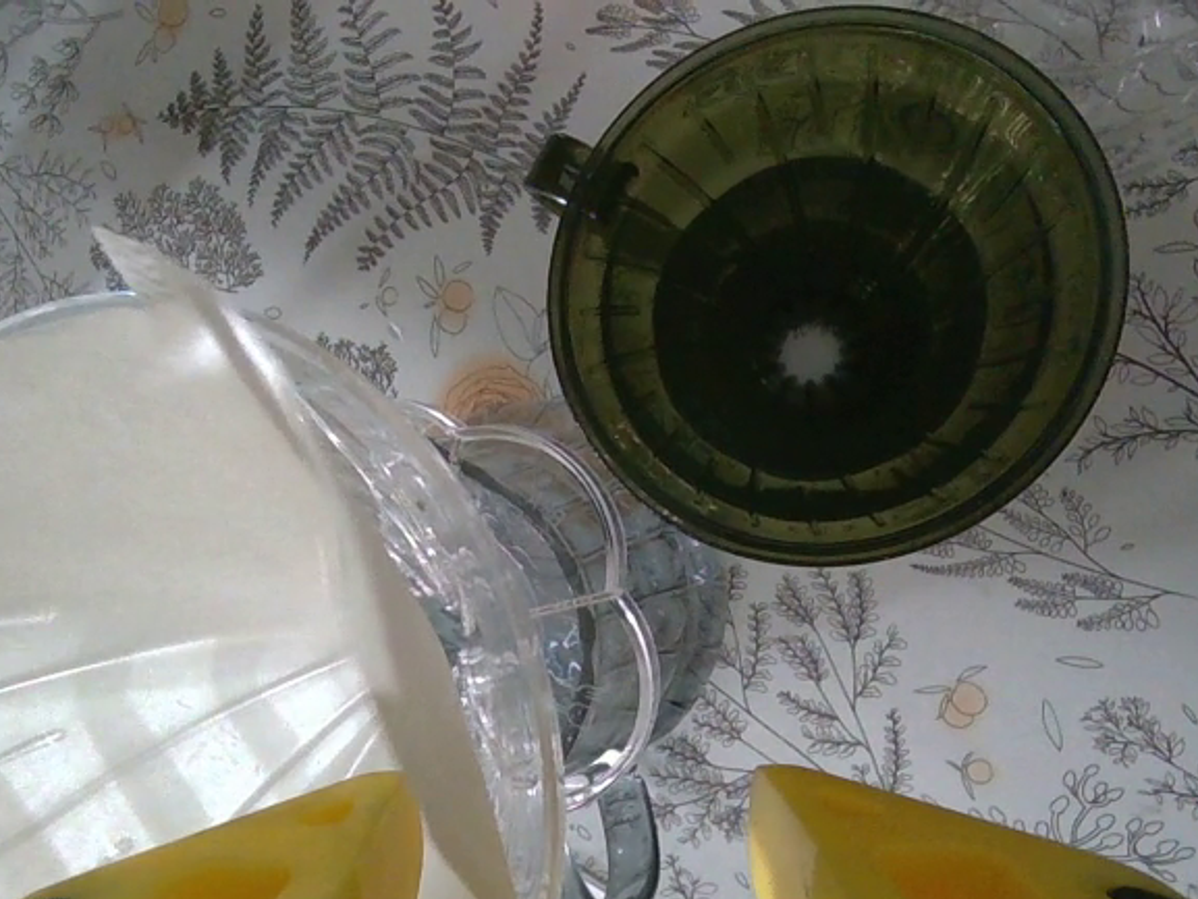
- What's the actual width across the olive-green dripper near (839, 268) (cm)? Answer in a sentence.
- Side to side, the width of the olive-green dripper near (839, 268) is about 10.4 centimetres.
